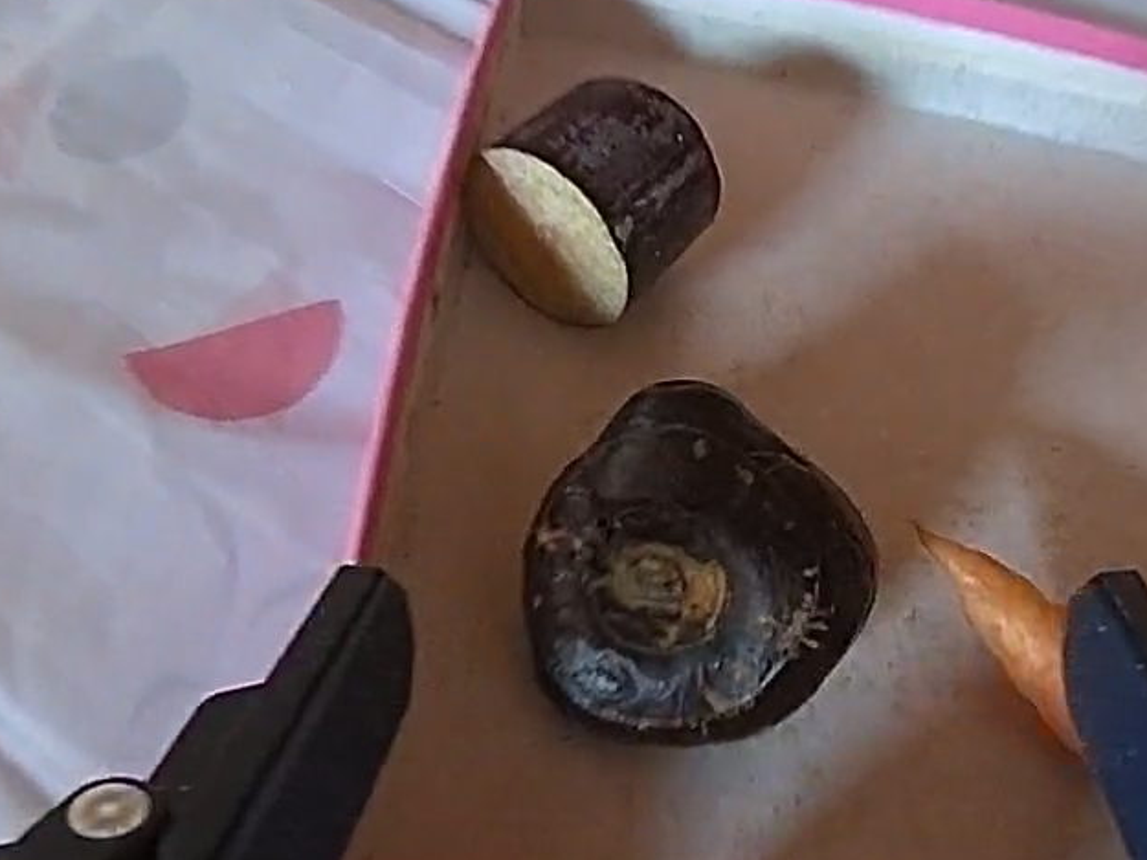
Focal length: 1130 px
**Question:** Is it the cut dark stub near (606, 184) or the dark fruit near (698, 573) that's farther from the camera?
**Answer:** It would be the cut dark stub.

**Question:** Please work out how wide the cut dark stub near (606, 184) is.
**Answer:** Somewhere near 4.2 centimetres.

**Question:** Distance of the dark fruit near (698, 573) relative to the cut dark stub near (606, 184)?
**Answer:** Around 6.2 centimetres.

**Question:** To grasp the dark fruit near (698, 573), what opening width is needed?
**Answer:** It measures about 4.4 centimetres.

